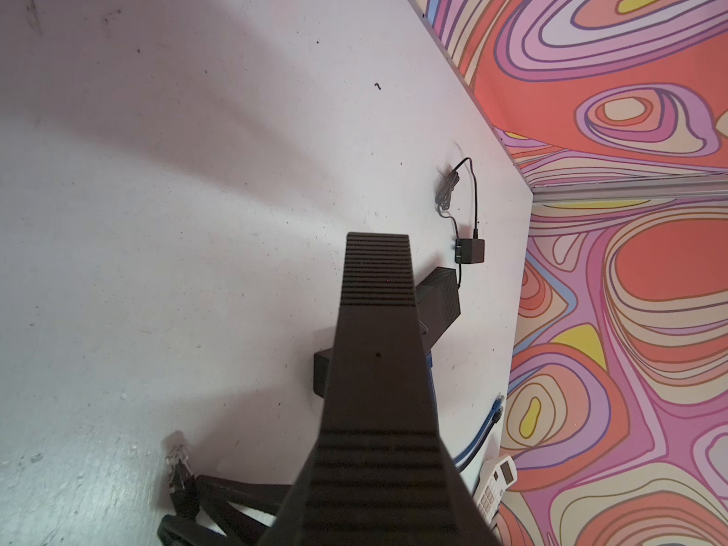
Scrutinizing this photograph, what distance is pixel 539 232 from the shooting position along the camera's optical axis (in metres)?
0.776

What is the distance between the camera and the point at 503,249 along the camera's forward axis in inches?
23.83

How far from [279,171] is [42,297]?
14.6 centimetres

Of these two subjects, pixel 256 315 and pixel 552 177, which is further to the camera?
pixel 552 177

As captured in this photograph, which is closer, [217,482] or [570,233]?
[217,482]

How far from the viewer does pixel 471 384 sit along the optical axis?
1.781 ft

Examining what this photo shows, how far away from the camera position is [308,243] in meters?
0.258

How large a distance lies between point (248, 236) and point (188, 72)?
0.097 meters

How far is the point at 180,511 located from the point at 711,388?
2.710 feet

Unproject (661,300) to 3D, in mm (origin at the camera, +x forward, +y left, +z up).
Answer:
(600, -611, -54)

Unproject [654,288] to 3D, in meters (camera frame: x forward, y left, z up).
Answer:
(0.610, -0.605, -0.030)

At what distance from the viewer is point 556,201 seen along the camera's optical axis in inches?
29.89

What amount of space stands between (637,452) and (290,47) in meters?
0.854

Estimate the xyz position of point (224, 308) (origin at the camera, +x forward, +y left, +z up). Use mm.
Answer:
(212, 94, -23)

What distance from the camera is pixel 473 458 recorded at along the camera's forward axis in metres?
0.567

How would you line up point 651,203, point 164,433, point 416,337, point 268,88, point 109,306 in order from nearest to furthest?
1. point 416,337
2. point 109,306
3. point 164,433
4. point 268,88
5. point 651,203

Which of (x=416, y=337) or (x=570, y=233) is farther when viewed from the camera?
(x=570, y=233)

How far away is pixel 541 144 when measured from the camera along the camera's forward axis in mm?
595

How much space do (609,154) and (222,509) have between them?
78.2 cm

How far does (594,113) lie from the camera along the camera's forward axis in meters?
0.488

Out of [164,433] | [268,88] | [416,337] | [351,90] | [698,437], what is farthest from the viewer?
[698,437]

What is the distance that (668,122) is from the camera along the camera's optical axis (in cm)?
47.3

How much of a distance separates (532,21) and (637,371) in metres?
0.644
